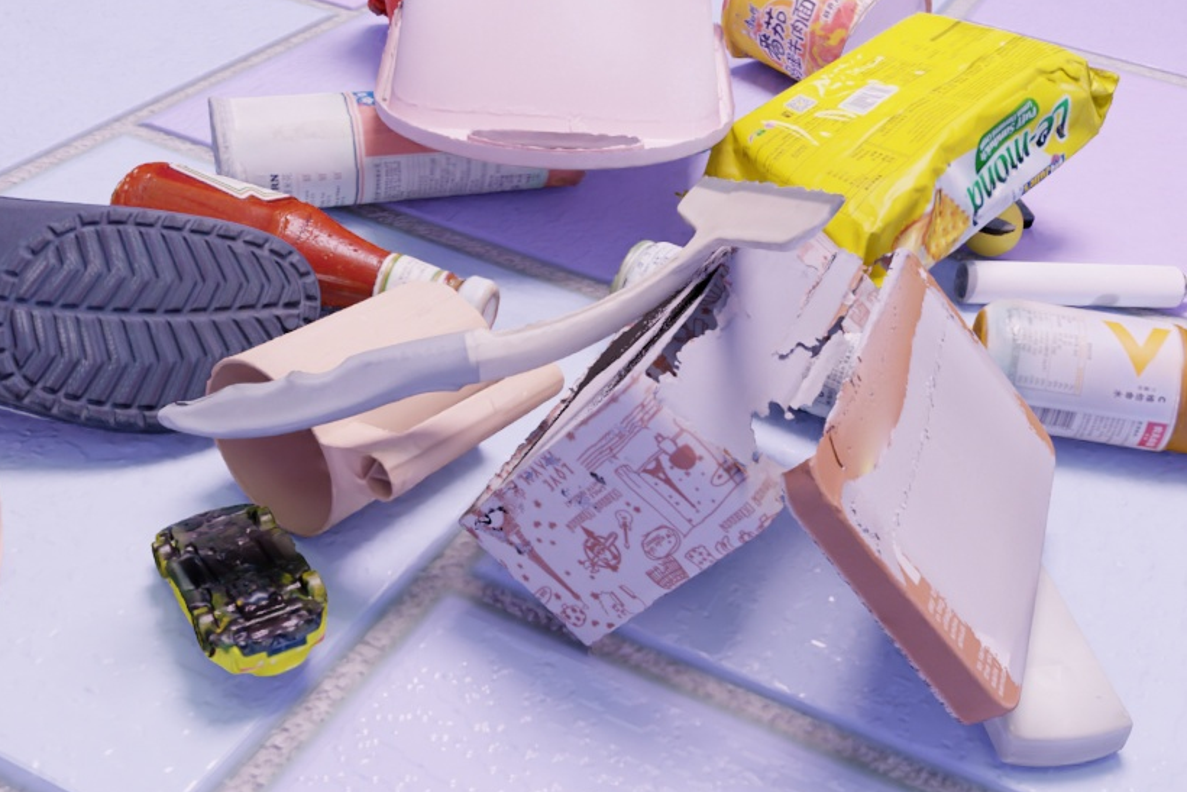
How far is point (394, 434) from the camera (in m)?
0.541
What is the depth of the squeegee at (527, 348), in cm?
51.5
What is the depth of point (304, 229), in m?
0.675
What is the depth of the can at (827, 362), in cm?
69.8
